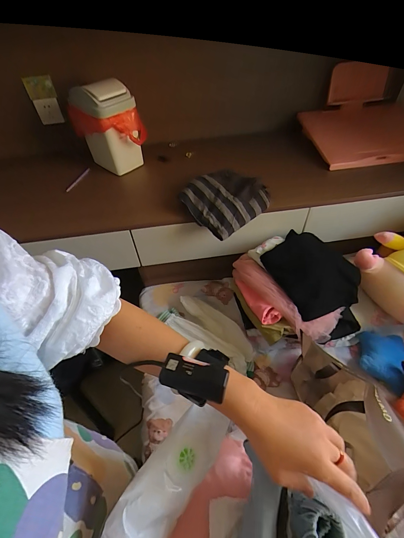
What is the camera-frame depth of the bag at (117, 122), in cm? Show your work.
Edge pixels: (71, 123), (144, 127)
True span across the view ≈ 26.7 cm
Span in the image = sqrt((144 - 71)^2 + (127 - 123)^2) = 73 px
Focal length ≈ 270 px
Depth = focal length * true span / span in the image = 270 * 26.7 / 73 = 98.8 cm
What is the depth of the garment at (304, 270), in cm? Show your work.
Edge pixels: (291, 230), (349, 307)
True span across the view ≈ 29.8 cm
Span in the image = sqrt((349 - 291)^2 + (307 - 230)^2) = 96 px
Depth = focal length * true span / span in the image = 270 * 29.8 / 96 = 83.8 cm
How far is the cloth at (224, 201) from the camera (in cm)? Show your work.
Edge pixels: (195, 222), (258, 179)
True span across the view ≈ 24.4 cm
Span in the image = sqrt((258 - 195)^2 + (222 - 179)^2) = 76 px
Depth = focal length * true span / span in the image = 270 * 24.4 / 76 = 86.7 cm
